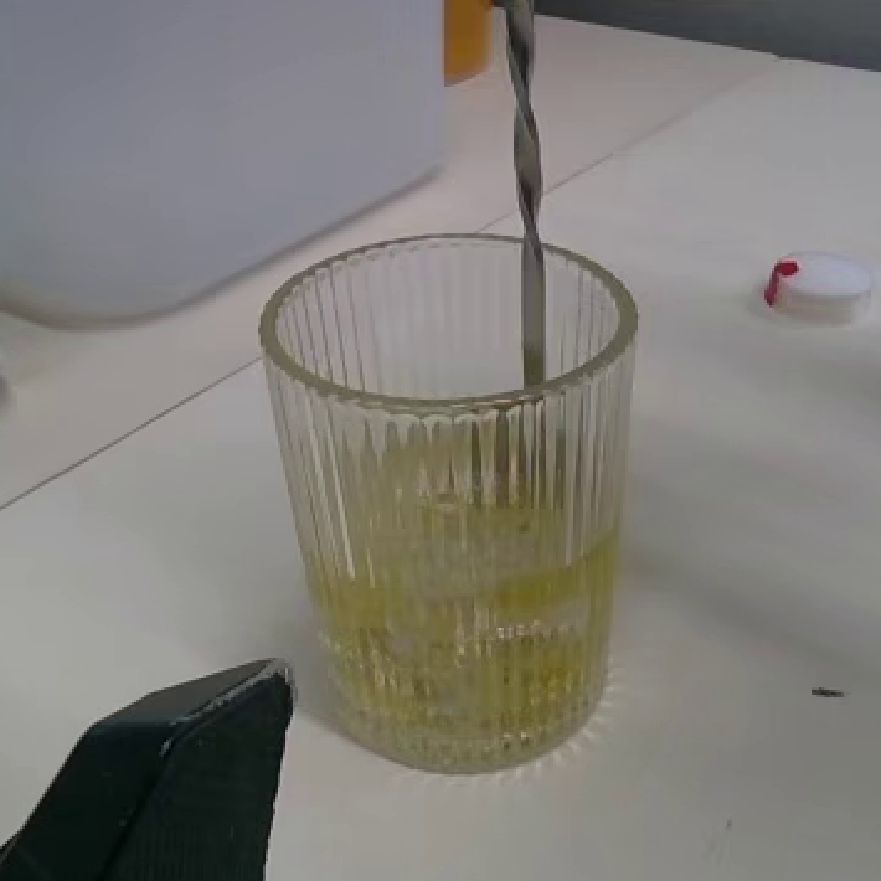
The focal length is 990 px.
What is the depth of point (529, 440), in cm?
16.9
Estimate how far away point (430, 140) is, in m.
0.460
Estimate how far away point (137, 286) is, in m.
0.358
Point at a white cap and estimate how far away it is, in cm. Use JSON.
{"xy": [822, 289], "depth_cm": 36.9}
